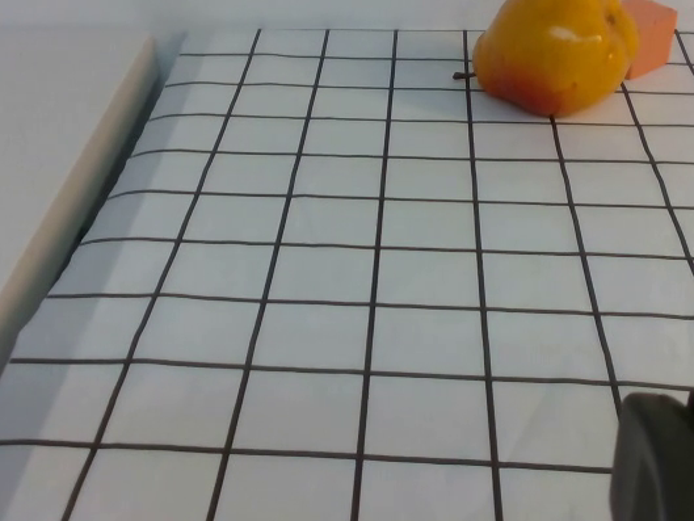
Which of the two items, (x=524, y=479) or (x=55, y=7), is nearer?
(x=524, y=479)

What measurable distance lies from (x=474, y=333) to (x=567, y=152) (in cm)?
15.6

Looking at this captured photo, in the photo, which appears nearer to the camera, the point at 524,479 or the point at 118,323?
the point at 524,479

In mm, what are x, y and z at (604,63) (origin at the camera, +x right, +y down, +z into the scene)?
(143, -110, 441)

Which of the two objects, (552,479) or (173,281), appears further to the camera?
(173,281)

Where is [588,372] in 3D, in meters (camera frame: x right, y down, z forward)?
(0.099, 0.046, 0.325)

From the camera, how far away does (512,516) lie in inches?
10.92

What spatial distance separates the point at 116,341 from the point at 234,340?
5.0cm

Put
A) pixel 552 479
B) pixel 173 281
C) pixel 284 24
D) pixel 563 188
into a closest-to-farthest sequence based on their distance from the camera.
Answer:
pixel 552 479 → pixel 173 281 → pixel 563 188 → pixel 284 24

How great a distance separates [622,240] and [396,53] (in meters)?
0.229

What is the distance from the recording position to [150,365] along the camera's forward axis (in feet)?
1.096

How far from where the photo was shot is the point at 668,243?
38.5 cm

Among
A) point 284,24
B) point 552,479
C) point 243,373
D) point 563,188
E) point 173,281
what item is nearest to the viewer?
point 552,479

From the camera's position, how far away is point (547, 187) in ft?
1.385

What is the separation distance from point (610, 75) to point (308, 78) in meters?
0.189

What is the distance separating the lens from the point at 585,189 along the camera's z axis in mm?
420

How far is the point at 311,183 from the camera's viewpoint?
43.1 cm

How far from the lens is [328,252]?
38.6 cm

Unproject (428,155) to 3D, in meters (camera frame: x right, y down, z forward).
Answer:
(0.046, -0.060, 0.449)

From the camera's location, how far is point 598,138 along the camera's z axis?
1.502 feet

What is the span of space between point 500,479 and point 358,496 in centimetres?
5.1

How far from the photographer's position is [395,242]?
15.41 inches

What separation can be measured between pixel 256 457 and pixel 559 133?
271 mm
